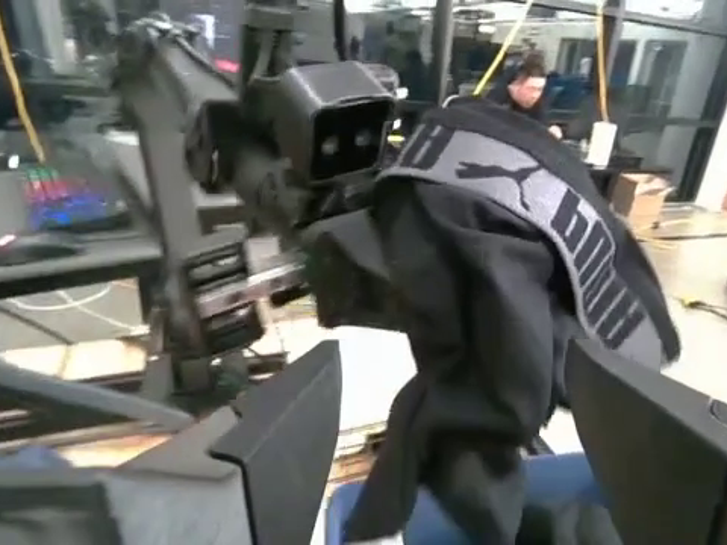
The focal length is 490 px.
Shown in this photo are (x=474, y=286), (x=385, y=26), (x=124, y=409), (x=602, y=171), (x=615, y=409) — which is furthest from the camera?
(x=385, y=26)

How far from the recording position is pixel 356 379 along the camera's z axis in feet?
2.262

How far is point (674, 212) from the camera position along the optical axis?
441.1 cm

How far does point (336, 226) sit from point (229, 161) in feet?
0.462

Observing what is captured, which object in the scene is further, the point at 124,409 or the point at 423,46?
the point at 423,46

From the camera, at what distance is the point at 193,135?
0.336 metres

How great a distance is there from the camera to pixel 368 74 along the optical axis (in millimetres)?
238

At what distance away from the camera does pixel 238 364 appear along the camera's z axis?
26.39 inches

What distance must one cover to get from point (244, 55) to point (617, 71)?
4607mm

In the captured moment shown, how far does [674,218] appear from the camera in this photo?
14.008 feet

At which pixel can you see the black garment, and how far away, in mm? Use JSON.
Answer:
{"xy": [497, 303], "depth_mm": 170}

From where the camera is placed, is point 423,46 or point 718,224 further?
point 718,224

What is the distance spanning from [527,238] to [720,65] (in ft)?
17.952

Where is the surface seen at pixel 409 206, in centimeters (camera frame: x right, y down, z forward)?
(1.9, -2.7, 19.8)

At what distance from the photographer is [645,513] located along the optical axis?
7.2 cm

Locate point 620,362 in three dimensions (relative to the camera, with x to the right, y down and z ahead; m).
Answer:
(0.047, 0.017, 0.086)

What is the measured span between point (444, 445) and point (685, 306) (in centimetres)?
319.6

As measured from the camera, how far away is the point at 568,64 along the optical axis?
3.682 metres
